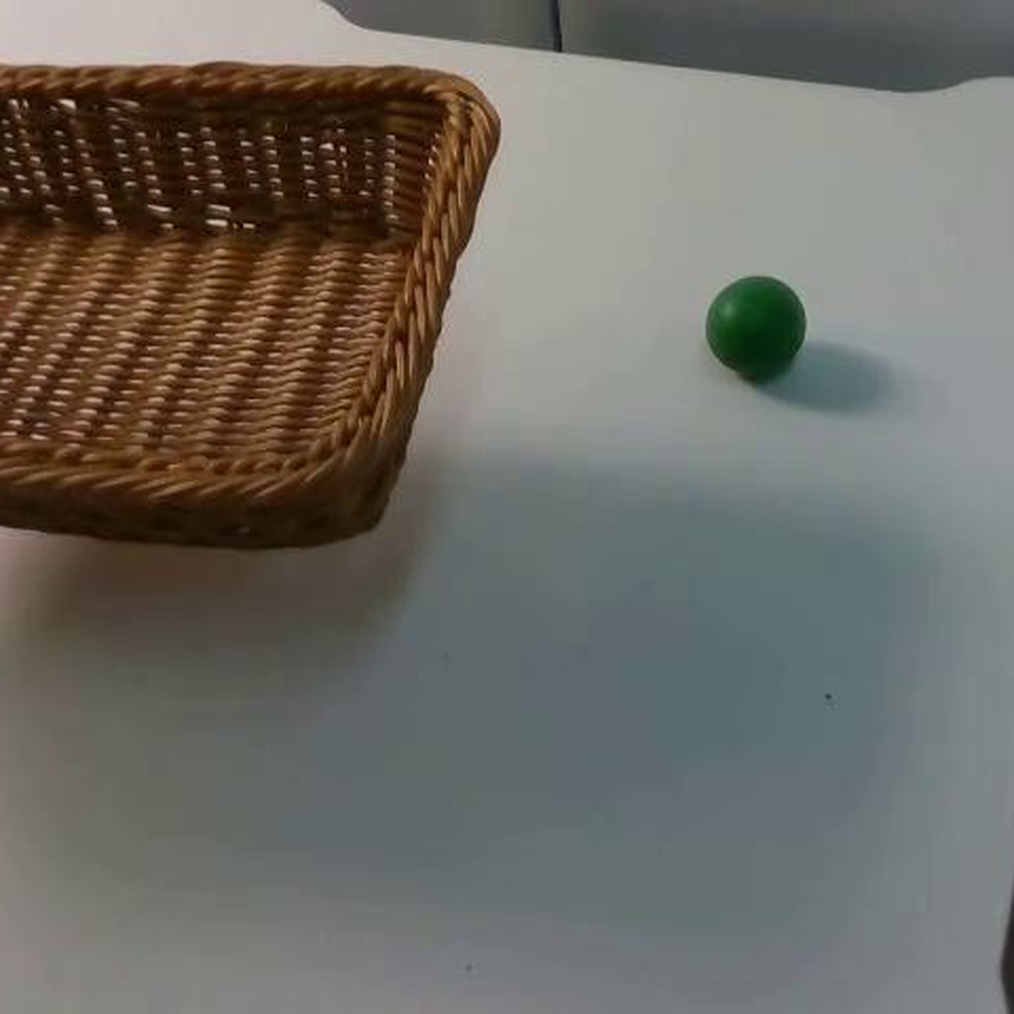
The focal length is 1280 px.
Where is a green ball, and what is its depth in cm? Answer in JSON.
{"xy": [755, 322], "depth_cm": 54.7}
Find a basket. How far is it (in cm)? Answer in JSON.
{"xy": [201, 258], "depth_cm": 51.3}
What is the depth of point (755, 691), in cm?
46.1
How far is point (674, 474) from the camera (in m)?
0.54
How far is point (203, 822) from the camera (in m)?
0.44
